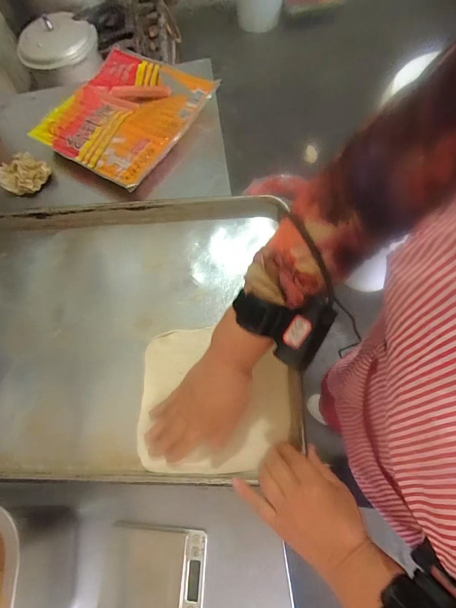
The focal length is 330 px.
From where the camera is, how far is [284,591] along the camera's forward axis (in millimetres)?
367

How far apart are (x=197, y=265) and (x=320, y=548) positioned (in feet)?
1.260

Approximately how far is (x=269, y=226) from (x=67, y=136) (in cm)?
44.8

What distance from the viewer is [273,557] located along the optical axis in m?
0.380

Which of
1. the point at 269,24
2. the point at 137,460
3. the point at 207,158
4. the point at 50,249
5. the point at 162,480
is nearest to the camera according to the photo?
the point at 162,480

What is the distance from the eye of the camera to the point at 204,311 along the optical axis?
47.6 cm

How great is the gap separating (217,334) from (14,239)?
1.369 ft

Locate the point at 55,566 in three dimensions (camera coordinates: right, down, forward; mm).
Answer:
(-220, 336, 386)

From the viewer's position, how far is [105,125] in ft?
2.217

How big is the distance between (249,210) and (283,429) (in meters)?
0.334

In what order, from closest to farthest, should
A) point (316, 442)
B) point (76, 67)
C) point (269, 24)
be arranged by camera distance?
point (316, 442), point (76, 67), point (269, 24)

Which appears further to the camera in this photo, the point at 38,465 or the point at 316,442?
the point at 316,442

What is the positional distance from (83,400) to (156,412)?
11.7 cm

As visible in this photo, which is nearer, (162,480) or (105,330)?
(162,480)

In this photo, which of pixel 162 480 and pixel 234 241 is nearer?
pixel 162 480

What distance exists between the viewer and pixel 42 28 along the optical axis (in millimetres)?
1162

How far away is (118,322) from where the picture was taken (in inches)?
19.13

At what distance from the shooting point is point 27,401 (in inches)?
17.39

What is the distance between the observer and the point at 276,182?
1.337 meters

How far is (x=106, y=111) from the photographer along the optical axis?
69.5 cm

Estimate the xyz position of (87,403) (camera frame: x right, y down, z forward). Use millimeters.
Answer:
(-194, 139, 439)

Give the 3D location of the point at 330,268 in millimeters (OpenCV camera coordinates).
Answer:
(95, -31, 312)

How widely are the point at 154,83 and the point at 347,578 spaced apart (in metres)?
0.876
